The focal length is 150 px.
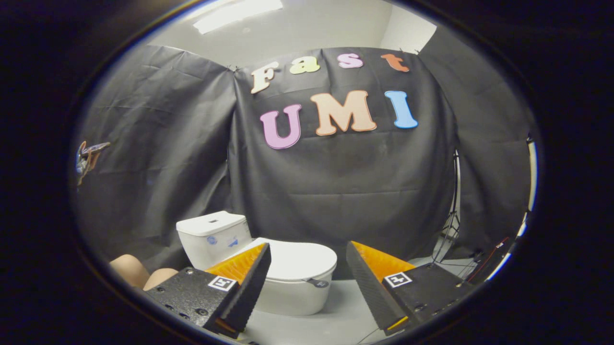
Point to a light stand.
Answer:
(451, 225)

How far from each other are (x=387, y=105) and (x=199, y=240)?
123.3 centimetres

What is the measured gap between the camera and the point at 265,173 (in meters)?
0.932

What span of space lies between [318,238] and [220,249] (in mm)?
561

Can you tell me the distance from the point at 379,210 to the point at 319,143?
54.9 centimetres

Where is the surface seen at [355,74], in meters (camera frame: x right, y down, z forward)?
(0.312, -0.829, 0.836)

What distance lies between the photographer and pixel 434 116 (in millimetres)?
680

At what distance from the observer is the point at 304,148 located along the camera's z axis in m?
0.887

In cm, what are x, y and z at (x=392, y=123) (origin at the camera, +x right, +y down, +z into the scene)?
(47.7, -35.5, 77.5)

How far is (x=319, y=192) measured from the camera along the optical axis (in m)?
0.852

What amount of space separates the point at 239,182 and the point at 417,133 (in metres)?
1.172

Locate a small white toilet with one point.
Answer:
(288, 292)

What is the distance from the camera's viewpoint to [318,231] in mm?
844

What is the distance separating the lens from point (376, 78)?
2.611 feet

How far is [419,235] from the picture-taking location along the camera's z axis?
0.720 m

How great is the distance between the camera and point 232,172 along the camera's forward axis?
0.939 m
